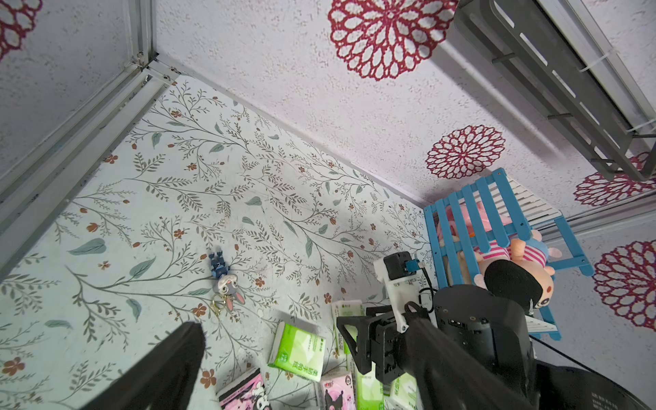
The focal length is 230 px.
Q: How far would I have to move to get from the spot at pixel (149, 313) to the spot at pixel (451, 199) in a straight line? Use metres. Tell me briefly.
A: Somewhere around 0.691 meters.
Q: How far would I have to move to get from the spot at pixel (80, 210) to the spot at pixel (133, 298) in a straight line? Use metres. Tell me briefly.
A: Somewhere around 0.126 meters.
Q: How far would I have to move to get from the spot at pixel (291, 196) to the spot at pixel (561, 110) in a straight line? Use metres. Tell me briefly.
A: Somewhere around 0.465 meters.
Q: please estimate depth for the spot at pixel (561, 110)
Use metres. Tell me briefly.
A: 0.359 meters, roughly.
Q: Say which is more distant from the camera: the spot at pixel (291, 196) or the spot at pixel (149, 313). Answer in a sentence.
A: I think the spot at pixel (291, 196).
